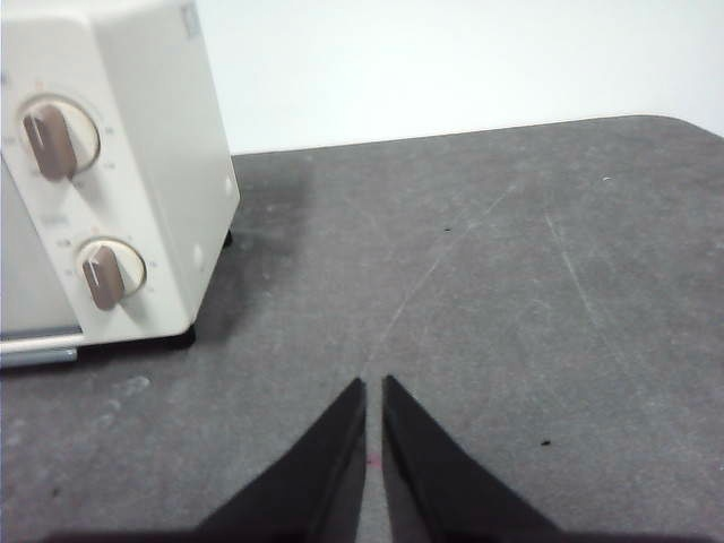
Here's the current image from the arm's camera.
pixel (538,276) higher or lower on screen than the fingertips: Higher
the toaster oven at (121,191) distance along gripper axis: 15.6 cm
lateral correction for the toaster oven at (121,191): Left
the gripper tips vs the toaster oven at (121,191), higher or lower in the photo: Lower
